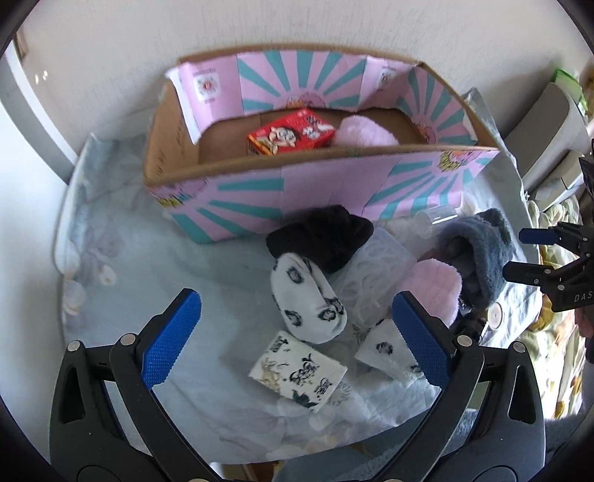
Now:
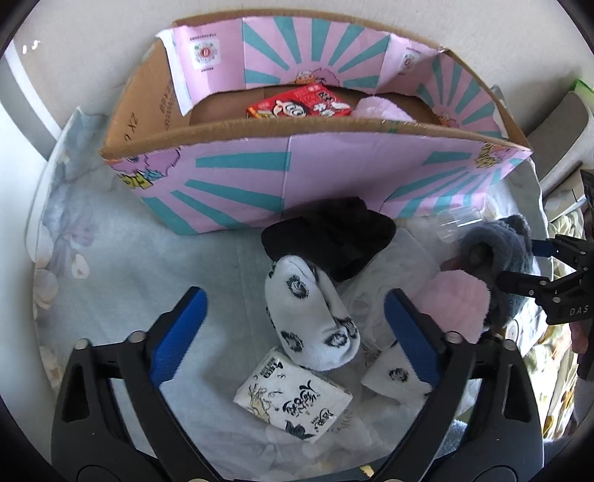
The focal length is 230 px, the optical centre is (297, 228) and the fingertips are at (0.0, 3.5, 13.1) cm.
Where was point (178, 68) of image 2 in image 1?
[186, 102]
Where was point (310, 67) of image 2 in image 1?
[299, 92]
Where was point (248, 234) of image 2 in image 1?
[255, 239]
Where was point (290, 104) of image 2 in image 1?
[283, 129]
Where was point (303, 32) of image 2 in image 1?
[289, 63]
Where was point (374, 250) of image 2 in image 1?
[356, 246]
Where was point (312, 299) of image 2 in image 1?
[307, 284]
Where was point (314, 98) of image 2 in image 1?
[303, 122]
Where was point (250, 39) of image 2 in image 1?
[245, 73]
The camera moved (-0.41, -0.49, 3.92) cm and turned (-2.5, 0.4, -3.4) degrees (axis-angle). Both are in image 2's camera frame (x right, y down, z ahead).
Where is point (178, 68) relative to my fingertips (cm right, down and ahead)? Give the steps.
Match in image 1: (186, 102)
Lens distortion: too large to triangulate
Depth ≈ 14.2 cm
Right of the camera ≈ -10.3 cm
Down from the camera ≈ -14.0 cm
Offset = (right, down, depth) - fingertips = (-10.3, -14.0, 14.2) - (0.0, 3.5, 13.1) = (-10.3, -17.5, 1.1) cm
Between the fingers? no
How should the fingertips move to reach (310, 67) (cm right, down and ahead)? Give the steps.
Match in image 1: (299, 92)
Lens distortion: too large to triangulate
Depth ≈ 19.9 cm
Right of the camera ≈ 1.4 cm
Down from the camera ≈ -17.2 cm
Offset = (right, down, depth) - fingertips = (1.4, -17.2, 19.9) - (0.0, 3.5, 13.1) = (1.4, -20.7, 6.8) cm
Between the fingers? no
